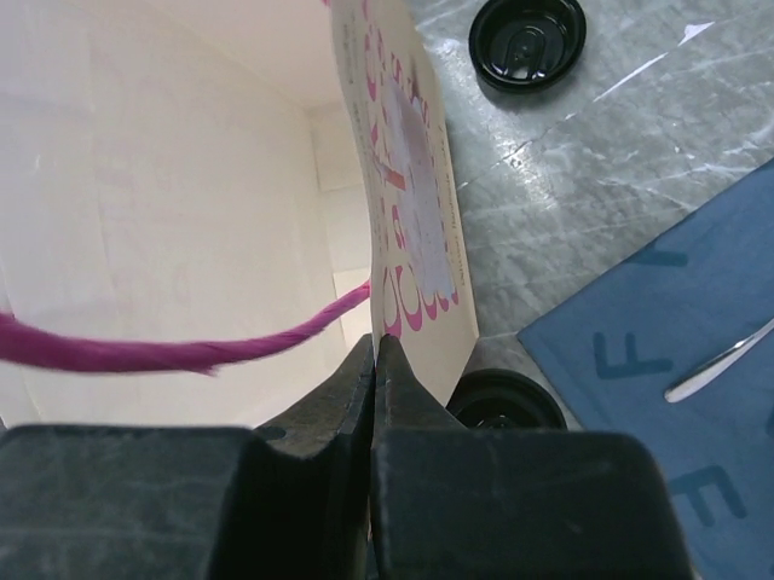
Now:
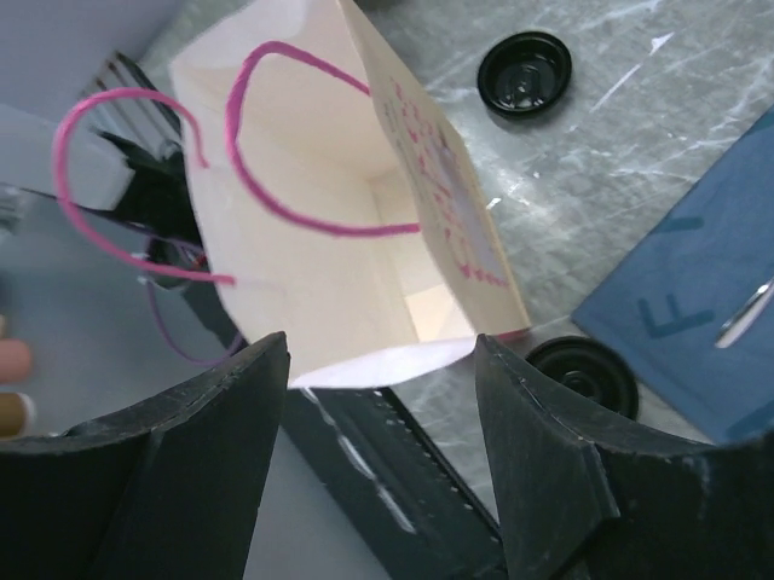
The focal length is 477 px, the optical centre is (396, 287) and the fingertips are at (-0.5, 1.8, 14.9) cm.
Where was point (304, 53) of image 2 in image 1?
out of view
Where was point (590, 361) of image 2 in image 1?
[518, 407]
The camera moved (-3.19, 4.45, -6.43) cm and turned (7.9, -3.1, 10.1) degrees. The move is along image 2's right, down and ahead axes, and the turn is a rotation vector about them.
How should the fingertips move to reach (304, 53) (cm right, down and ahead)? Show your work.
In image 1: out of view, so can't triangulate
Depth ≈ 29.1 cm
Right of the camera ≈ -5.7 cm
Down from the camera ≈ -14.4 cm
Offset = (right, down, depth) - fingertips = (-5.7, -14.4, 29.1) - (-0.5, 1.8, 14.9) = (-5.2, -16.2, 14.2) cm
Between the fingers? no
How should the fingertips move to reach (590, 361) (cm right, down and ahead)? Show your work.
In image 1: (518, 407)
Lens distortion: small
Without the rotation = (518, 407) rotated by (-7.9, 3.1, -10.1) degrees = (578, 455)
Disparity in y = 455 - 361 = 94 px
Pixels from centre = 455 - 287 = 168 px
Depth = (focal length * move down - pixels from centre * move ahead) / disparity = (477 * 4.45 - 168 * (-6.43)) / 94 = (2122.65 - (-1080.24)) / 94 = 3202.89 / 94 = 34.1 cm
Right of the camera ≈ 14.0 cm
Down from the camera ≈ 5.3 cm
Offset = (right, down, depth) - fingertips = (14.0, 5.3, 34.1) - (-0.5, 1.8, 14.9) = (14.5, 3.5, 19.2) cm
Between the fingers? no
